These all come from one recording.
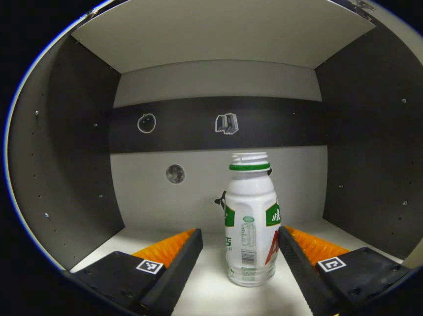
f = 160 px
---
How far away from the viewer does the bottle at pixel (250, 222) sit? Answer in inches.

5.0

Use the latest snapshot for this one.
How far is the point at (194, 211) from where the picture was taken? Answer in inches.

12.3

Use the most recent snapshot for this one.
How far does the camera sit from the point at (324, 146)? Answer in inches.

11.4

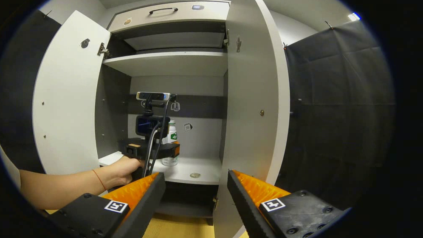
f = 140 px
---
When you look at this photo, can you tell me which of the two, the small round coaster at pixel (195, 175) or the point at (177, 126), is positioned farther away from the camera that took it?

point at (177, 126)

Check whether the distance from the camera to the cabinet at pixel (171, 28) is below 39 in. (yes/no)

yes

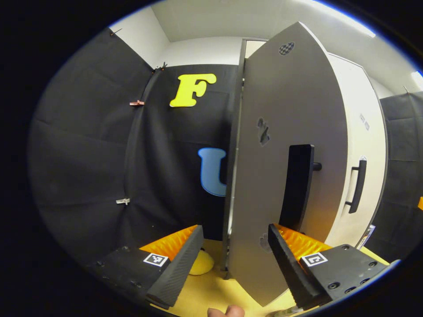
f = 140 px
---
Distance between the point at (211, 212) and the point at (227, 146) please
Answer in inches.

19.1

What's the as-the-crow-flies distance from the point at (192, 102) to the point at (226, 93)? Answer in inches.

9.0

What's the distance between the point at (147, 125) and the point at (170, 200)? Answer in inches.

22.7

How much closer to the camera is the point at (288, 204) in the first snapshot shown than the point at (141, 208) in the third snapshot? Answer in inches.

21.5

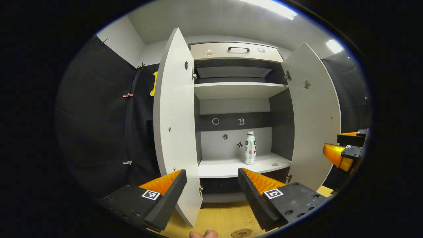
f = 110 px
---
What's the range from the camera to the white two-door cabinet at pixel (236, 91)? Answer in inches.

21.3

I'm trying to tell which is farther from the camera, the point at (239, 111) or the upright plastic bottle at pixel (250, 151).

point at (239, 111)

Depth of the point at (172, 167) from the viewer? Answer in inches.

7.4

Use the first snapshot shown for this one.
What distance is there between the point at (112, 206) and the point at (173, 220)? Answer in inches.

5.9

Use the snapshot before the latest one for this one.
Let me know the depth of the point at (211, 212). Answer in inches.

32.9

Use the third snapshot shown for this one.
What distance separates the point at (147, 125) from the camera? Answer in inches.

34.2

